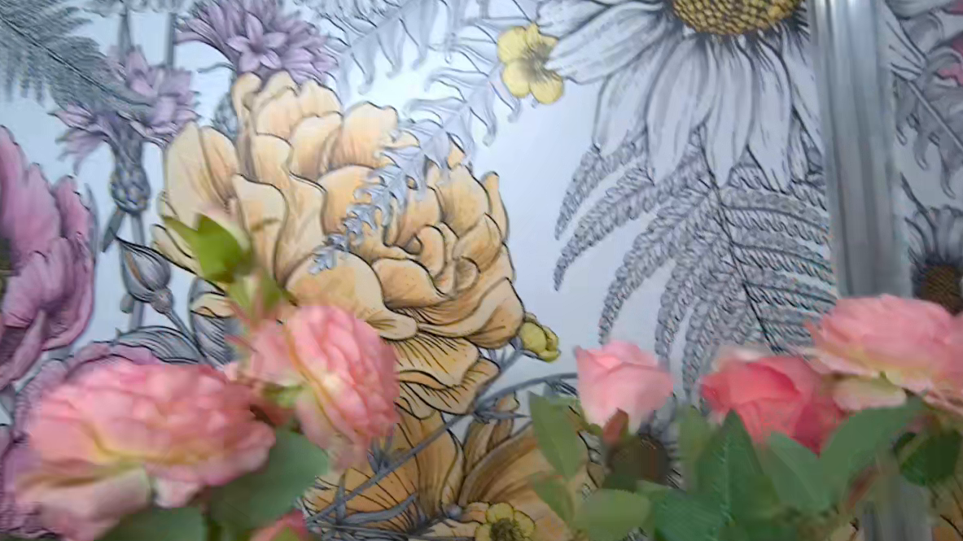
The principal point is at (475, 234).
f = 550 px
### What are the coordinates, in millimeters, of the pink rose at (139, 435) in a camera-centered frame with axes x right, y down, z forward?
-102, 52, 169

### quick one: x, y, z of the pink ruffled bloom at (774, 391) from the camera in millimeters? axes x right, y down, z forward.
161, 67, 289

